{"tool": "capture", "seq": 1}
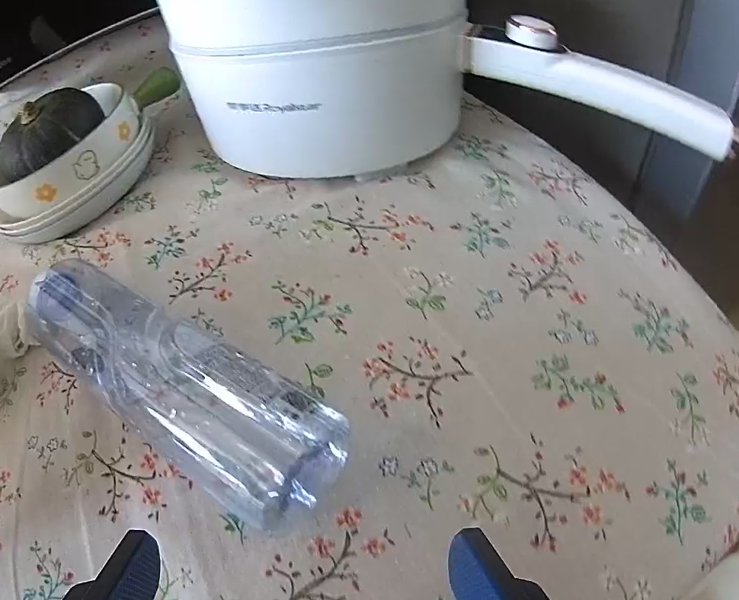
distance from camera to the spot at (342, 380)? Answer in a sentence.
The spot at (342, 380) has a depth from the camera of 24.1 centimetres.
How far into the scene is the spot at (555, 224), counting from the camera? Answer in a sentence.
Relative to the camera, the spot at (555, 224) sits at a depth of 31.4 centimetres.
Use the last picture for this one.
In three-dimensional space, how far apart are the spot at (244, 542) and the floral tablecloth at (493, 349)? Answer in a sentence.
Taking depth into account, the spot at (244, 542) and the floral tablecloth at (493, 349) are 16.3 centimetres apart.
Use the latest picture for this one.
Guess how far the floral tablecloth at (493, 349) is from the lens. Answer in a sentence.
From the look of it, the floral tablecloth at (493, 349) is 25.0 centimetres from the camera.
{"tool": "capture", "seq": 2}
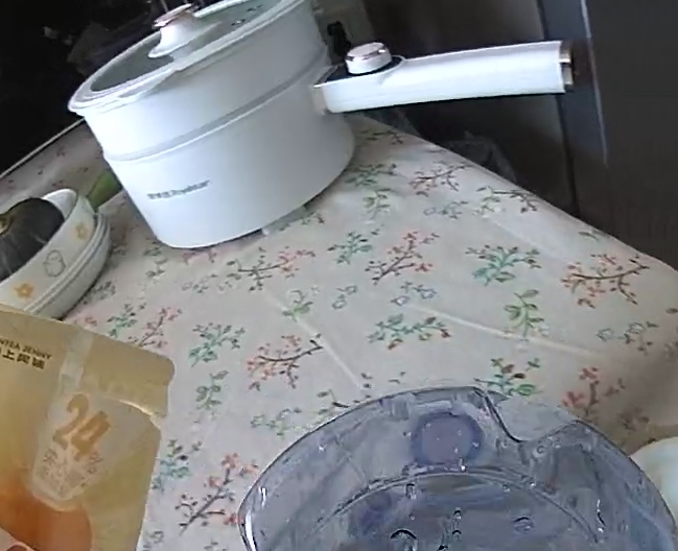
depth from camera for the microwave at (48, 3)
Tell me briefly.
The microwave at (48, 3) is at a depth of 62.0 centimetres.
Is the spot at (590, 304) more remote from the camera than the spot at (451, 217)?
no
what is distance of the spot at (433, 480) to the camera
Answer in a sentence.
Relative to the camera, the spot at (433, 480) sits at a depth of 8.8 centimetres.
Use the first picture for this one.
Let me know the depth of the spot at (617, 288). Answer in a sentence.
Relative to the camera, the spot at (617, 288) sits at a depth of 27.6 centimetres.
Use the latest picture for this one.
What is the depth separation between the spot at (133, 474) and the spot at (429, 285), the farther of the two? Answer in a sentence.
The difference in camera distance, the spot at (429, 285) minus the spot at (133, 474), is 18.9 centimetres.
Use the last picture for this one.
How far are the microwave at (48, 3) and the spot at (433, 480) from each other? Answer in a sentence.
The distance from the microwave at (48, 3) to the spot at (433, 480) is 71.9 centimetres.
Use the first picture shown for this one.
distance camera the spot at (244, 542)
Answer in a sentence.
Along the camera's viewing axis, the spot at (244, 542) is 18.8 centimetres out.
